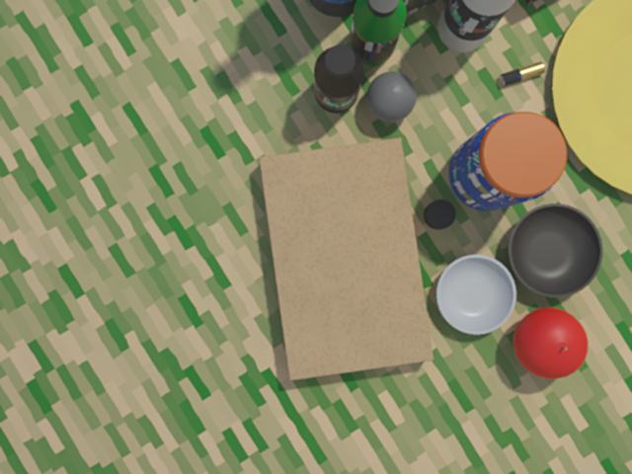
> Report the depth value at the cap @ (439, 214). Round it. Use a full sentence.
The distance from the camera to the cap @ (439, 214) is 74 centimeters.
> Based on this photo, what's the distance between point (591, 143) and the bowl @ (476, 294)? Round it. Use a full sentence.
From point (591, 143) to the bowl @ (476, 294) it is 22 centimeters.
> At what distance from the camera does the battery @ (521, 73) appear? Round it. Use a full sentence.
In camera coordinates, the battery @ (521, 73) has a depth of 75 centimeters.
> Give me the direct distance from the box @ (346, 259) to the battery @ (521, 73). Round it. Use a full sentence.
As the crow flies, the box @ (346, 259) to the battery @ (521, 73) is 30 centimeters.
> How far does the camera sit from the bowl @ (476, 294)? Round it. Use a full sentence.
The camera sees the bowl @ (476, 294) at a depth of 75 centimeters.
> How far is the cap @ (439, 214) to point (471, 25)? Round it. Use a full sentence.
Measured in 3D, the distance from the cap @ (439, 214) to point (471, 25) is 21 centimeters.
